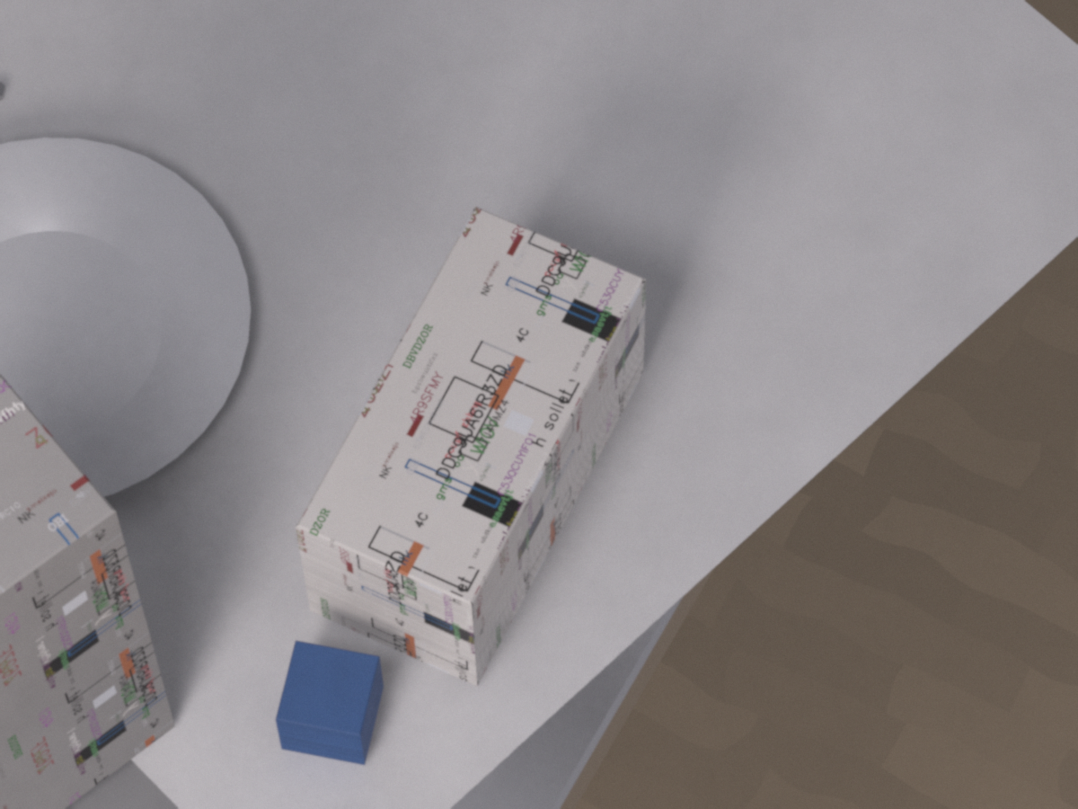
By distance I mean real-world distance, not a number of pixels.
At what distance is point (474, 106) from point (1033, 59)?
0.667 ft

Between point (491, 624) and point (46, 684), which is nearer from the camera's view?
point (46, 684)

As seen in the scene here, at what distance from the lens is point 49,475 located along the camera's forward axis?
1112mm

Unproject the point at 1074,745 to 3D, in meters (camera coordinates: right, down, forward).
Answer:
(0.318, 0.202, 2.253)

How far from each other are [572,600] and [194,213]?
19.5 cm

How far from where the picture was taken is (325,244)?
53.01 inches

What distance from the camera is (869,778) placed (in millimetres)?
2245

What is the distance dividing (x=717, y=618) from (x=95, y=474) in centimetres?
103.4

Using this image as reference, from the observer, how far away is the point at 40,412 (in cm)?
131.5

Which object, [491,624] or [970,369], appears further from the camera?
[970,369]

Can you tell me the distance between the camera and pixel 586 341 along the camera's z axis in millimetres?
1248

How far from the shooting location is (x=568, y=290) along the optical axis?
125.6cm

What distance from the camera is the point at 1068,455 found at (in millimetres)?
2335

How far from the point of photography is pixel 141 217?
1.340m

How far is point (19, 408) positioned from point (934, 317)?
361 millimetres

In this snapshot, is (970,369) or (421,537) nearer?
(421,537)

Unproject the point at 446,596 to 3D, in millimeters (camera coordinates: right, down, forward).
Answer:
(-30, 61, 1212)

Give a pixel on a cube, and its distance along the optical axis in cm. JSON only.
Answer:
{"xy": [330, 702], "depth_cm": 124.1}
